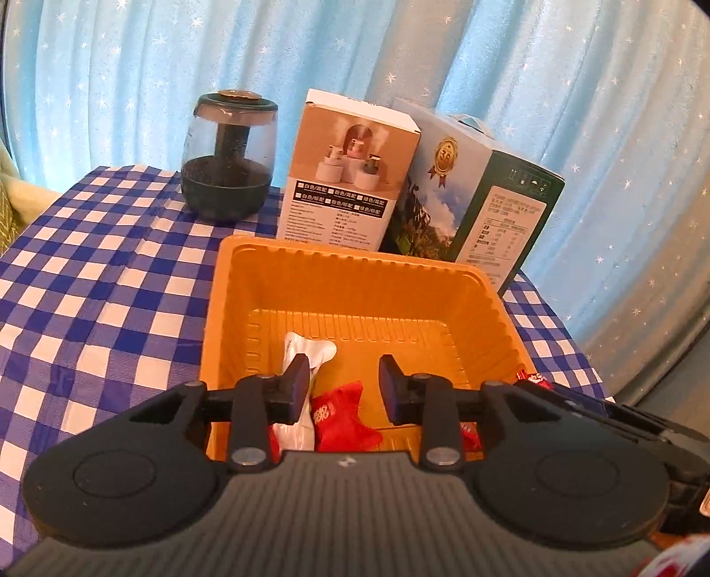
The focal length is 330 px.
| point (318, 288) depth from viewpoint | 312 mm |
| lens-to-point (76, 262) distance | 280 mm |
| spatial distance point (318, 288) to point (76, 262) | 279 mm |
| distance between point (265, 108) and point (318, 270) | 223 mm |
| foreground pick, point (543, 253) vs point (318, 270) | point (318, 270) |
| distance between point (453, 236) and point (543, 253) | 542 mm |
